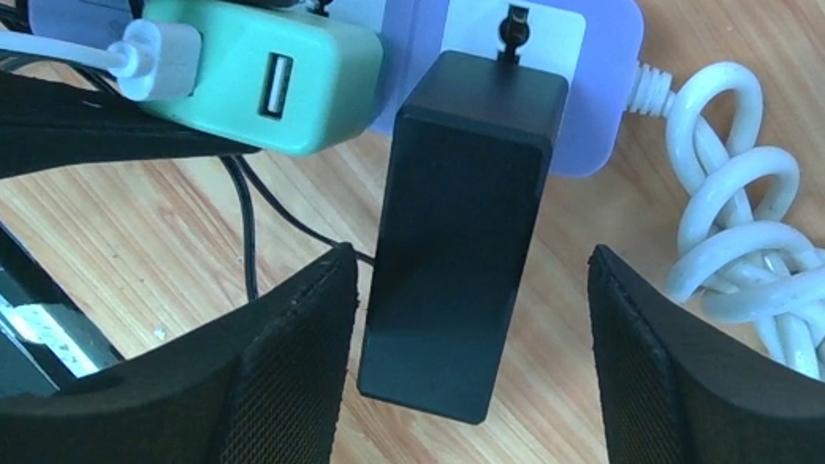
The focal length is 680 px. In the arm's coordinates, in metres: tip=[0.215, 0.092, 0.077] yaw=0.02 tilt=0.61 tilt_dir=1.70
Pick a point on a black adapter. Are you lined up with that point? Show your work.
Black adapter: at (479, 116)
Going straight down, the gripper lands at: (471, 258)
Error right in the picture ≈ 0.004 m
Error up in the picture ≈ 0.034 m
Picture right, in the arm's axes = (cos(yaw), sin(yaw)) = (cos(0.02), sin(0.02)) = (1.000, 0.020)
Picture up, in the arm's axes = (-sin(yaw), cos(yaw)) = (-0.020, 1.000)
Move = error right × picture right + error up × picture up = 0.004 × (1.000, 0.020) + 0.034 × (-0.020, 1.000) = (0.003, 0.034) m
Target = tip + move = (0.215, 0.092) + (0.003, 0.034) = (0.218, 0.126) m
Length of the move = √(0.003² + 0.034²) = 0.034 m
Lined up (within 0.02 m)? 0.034 ≥ 0.02, so no
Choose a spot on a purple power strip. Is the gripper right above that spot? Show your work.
Purple power strip: at (78, 5)
Going straight down, the gripper lands at: (471, 258)
Error right in the picture ≈ -0.101 m
Error up in the picture ≈ 0.054 m
Picture right, in the arm's axes = (cos(yaw), sin(yaw)) = (cos(0.02), sin(0.02)) = (1.000, 0.020)
Picture up, in the arm's axes = (-sin(yaw), cos(yaw)) = (-0.020, 1.000)
Move = error right × picture right + error up × picture up = -0.101 × (1.000, 0.020) + 0.054 × (-0.020, 1.000) = (-0.102, 0.052) m
Target = tip + move = (0.215, 0.092) + (-0.102, 0.052) = (0.113, 0.144) m
Length of the move = √((-0.102)² + 0.052²) = 0.114 m
Lined up (within 0.02 m)? 0.114 ≥ 0.02, so no
